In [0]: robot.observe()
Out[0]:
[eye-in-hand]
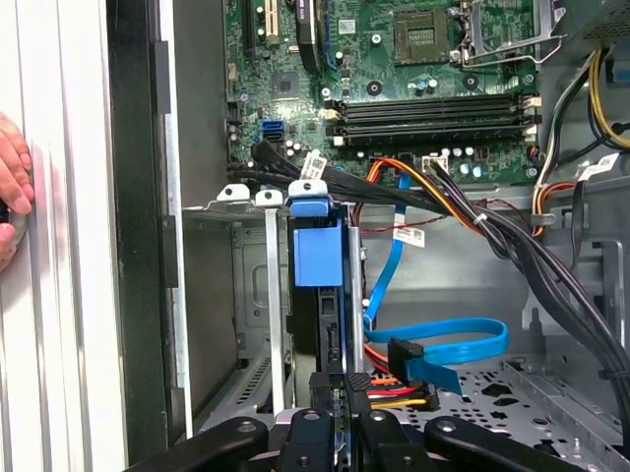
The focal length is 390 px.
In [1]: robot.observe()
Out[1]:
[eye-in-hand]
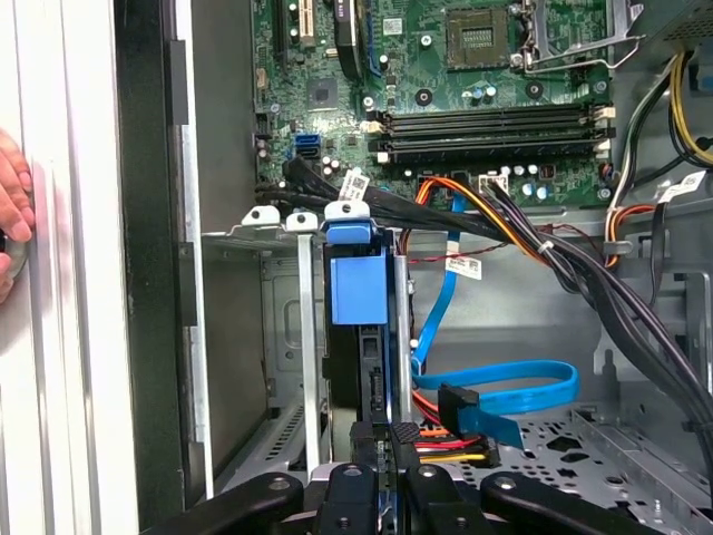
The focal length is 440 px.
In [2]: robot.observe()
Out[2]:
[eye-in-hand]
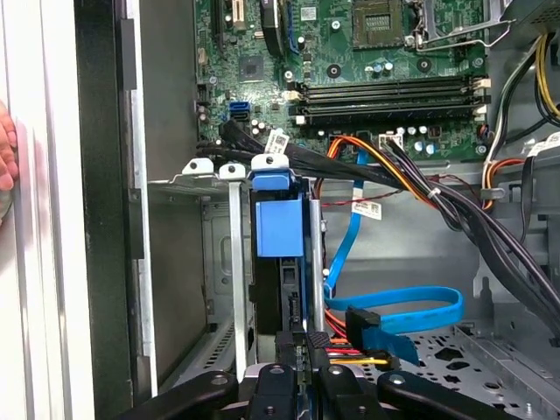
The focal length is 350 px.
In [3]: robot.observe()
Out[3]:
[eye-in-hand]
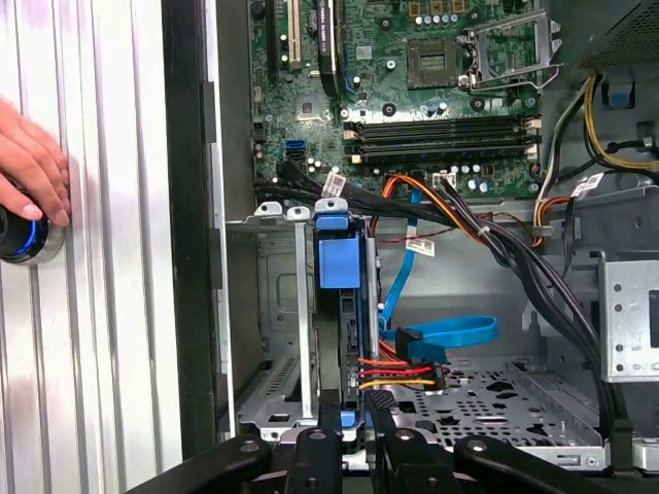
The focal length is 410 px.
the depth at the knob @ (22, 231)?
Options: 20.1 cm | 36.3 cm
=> 36.3 cm
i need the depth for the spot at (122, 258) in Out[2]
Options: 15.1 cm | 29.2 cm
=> 15.1 cm
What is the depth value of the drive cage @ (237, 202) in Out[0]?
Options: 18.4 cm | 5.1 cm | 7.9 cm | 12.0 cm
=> 18.4 cm
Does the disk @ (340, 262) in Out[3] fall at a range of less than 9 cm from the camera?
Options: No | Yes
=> No
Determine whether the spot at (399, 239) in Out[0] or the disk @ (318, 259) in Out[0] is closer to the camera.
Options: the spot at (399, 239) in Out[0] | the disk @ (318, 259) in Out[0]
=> the disk @ (318, 259) in Out[0]
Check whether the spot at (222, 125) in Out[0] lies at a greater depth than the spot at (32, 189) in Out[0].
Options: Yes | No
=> No
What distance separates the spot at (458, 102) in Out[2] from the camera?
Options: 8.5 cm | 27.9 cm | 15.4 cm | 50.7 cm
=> 27.9 cm
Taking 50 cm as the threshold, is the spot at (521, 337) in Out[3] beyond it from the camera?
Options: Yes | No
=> No
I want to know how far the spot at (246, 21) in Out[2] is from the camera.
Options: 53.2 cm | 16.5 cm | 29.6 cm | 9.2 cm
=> 29.6 cm
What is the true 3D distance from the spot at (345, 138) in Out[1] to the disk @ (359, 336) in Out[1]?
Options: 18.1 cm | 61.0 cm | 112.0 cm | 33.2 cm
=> 18.1 cm
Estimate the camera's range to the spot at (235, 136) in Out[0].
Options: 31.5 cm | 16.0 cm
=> 31.5 cm
